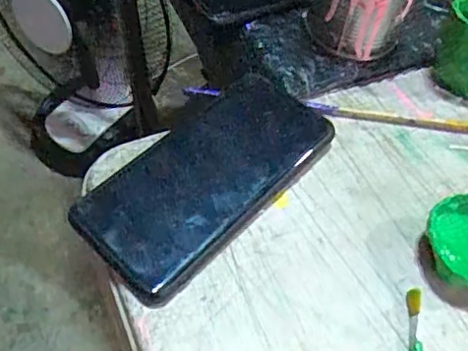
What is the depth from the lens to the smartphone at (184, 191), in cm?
34.8
